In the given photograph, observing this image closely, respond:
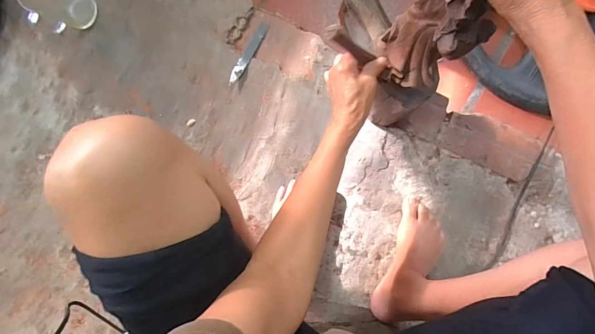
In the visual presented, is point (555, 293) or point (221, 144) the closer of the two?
point (555, 293)

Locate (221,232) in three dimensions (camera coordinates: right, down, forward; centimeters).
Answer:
(-6.7, 5.8, 29.1)

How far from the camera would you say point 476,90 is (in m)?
0.709

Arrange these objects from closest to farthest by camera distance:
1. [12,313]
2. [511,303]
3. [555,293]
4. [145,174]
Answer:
[145,174] < [555,293] < [511,303] < [12,313]

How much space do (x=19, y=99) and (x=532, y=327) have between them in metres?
0.894

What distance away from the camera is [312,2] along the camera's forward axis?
28.96 inches

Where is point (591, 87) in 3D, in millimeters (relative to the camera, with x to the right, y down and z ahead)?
(224, -61, 251)

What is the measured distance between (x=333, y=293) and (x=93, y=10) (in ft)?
2.341

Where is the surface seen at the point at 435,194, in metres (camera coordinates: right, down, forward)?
(0.257, 0.052, 0.615)

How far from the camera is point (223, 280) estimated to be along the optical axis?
302mm

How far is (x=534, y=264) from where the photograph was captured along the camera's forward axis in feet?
1.133

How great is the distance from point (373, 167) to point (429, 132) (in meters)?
0.127

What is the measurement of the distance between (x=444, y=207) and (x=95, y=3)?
0.772 meters

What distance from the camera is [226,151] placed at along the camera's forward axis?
25.31 inches

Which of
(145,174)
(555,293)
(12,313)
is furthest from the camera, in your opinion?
(12,313)

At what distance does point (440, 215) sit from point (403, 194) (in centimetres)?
7.5

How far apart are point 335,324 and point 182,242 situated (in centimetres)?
39.0

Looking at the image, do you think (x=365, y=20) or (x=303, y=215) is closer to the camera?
(x=303, y=215)

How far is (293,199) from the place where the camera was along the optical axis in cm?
39.8

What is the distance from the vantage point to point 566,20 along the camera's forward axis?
10.51 inches

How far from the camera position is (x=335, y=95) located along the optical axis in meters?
0.451

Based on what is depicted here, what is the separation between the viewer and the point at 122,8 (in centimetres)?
64.6

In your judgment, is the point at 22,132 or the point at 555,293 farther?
the point at 22,132
